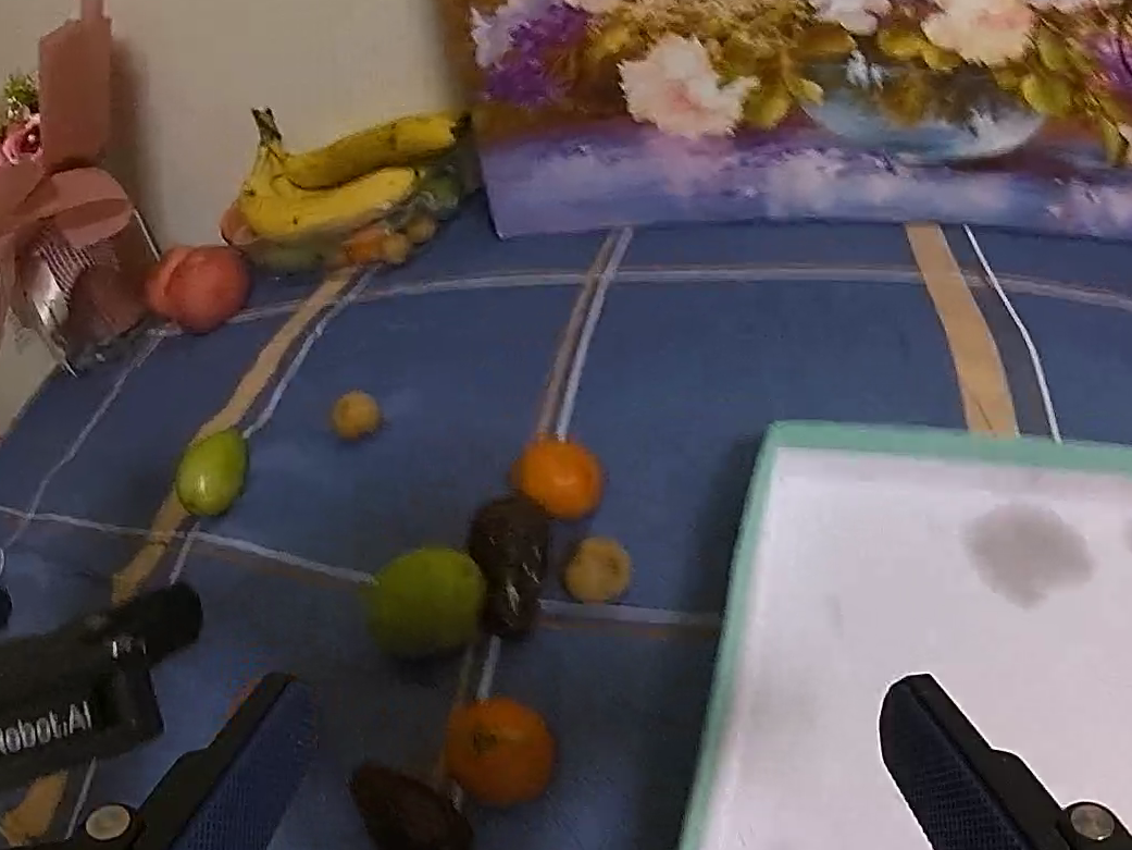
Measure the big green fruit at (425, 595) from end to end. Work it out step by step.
Actual size: about 4.1 cm
Edge pixels: (425, 547), (425, 657)
Size in pixels = 657 - 547 = 110 px
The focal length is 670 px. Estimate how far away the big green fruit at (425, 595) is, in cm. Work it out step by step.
Depth = focal length * actual size / size in pixels = 670 * 4.1 / 110 = 25.0 cm
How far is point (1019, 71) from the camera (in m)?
0.299
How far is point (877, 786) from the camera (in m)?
0.189
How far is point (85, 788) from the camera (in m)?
0.234
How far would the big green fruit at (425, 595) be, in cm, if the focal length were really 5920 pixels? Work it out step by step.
Depth = focal length * actual size / size in pixels = 5920 * 4.1 / 110 = 220.7 cm
